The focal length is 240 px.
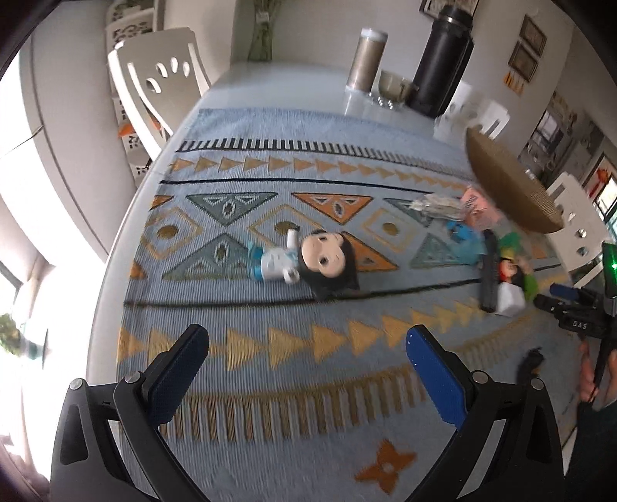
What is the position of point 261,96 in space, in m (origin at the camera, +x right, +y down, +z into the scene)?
(-0.084, -0.303, 0.366)

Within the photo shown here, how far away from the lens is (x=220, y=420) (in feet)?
0.339

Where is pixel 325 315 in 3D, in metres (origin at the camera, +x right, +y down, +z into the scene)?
(0.013, 0.038, 0.154)

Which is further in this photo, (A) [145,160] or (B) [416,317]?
(A) [145,160]

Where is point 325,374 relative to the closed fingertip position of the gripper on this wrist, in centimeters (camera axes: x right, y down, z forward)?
(1.2, 3.6, 0.1)

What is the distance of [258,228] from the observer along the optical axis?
0.608 feet

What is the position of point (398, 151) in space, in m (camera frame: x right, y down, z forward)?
(0.141, -0.162, 0.317)

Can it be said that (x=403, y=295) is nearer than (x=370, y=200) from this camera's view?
Yes

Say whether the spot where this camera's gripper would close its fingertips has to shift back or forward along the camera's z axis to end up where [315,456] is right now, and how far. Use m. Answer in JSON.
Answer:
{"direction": "back", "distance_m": 0.030}

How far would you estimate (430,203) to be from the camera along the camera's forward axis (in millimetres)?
223

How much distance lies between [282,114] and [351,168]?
0.534 ft

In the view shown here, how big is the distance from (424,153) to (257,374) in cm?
40.0

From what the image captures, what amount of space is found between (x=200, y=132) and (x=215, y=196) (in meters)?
0.140

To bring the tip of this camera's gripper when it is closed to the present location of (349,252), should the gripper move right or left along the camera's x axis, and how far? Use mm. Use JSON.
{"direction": "right", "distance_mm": 28}

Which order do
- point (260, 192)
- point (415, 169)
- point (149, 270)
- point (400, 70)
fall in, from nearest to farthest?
point (149, 270)
point (260, 192)
point (415, 169)
point (400, 70)

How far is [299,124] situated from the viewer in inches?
12.12

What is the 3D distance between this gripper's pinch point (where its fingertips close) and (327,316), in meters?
0.028

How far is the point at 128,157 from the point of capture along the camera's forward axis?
77.2 cm

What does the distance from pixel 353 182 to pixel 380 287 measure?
0.411 feet

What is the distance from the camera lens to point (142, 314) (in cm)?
12.7

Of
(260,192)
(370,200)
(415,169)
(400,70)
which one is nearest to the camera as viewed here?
(260,192)

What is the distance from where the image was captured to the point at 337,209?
8.40 inches

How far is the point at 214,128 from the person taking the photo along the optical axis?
270 mm

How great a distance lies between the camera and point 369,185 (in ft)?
0.809

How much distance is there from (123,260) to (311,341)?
15.2 cm

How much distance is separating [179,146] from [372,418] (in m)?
0.327

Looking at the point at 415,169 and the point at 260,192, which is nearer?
the point at 260,192
